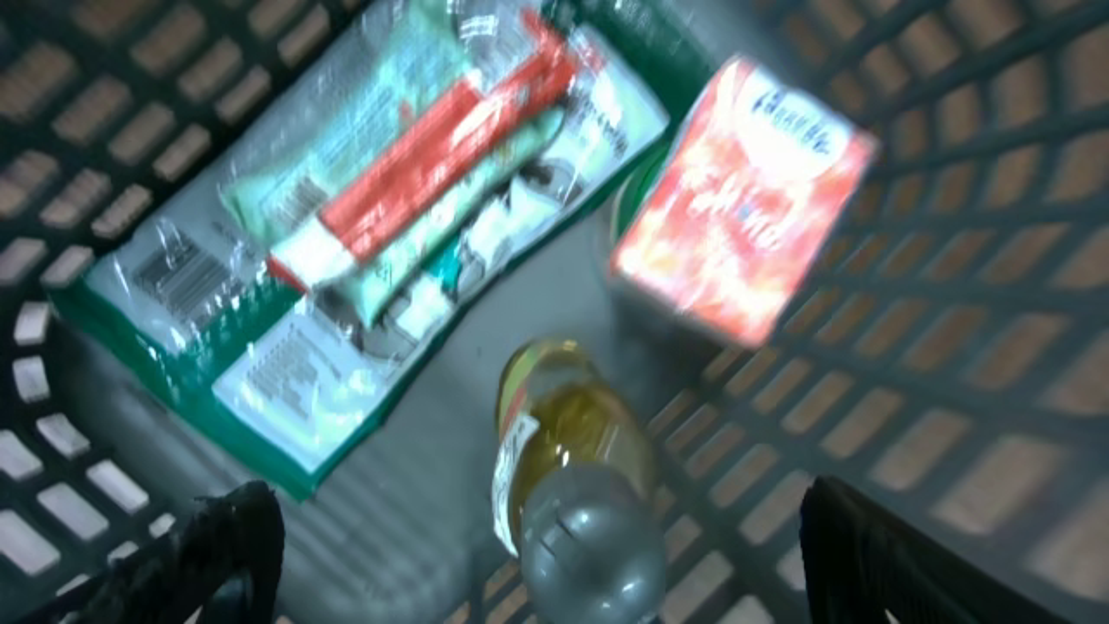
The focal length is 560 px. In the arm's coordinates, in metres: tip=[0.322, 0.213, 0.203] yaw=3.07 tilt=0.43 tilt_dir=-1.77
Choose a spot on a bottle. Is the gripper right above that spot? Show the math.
Bottle: at (576, 526)
Where the gripper would land: (539, 443)
Gap right in the image ≈ 0.007 m
Gap up in the image ≈ -0.012 m
Image right, in the arm's axes = (cos(yaw), sin(yaw)) = (cos(3.07), sin(3.07)) = (-0.997, 0.072)
Image up, in the arm's axes = (-sin(yaw), cos(yaw)) = (-0.072, -0.997)
Move = gap right · image right + gap up · image up = 0.007 · (-0.997, 0.072) + (-0.012) · (-0.072, -0.997) = (-0.006, 0.012) m
Goal = tip + move = (0.322, 0.213) + (-0.006, 0.012) = (0.316, 0.225) m
Length of the move = √((-0.006)² + 0.012²) = 0.013 m
Lined up (within 0.02 m)? 0.013 < 0.02, so yes
